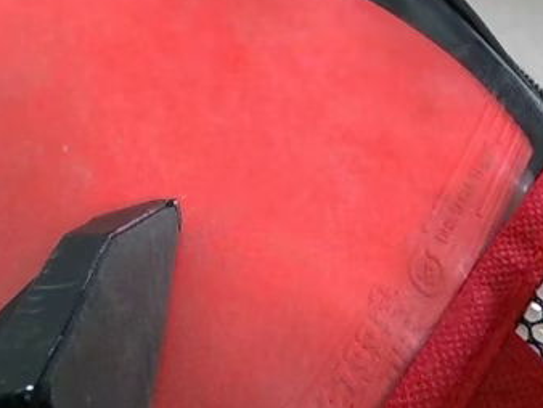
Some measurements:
The camera depth at the spot at 410,280 is 0.113 m.
The camera depth at the spot at 132,248 is 0.089 m.
The camera depth at the spot at 453,172 is 0.120 m.
The camera depth at the spot at 0,236 is 0.104 m.
The camera depth at the spot at 530,42 is 0.175 m.
The camera depth at the spot at 100,12 is 0.131 m.
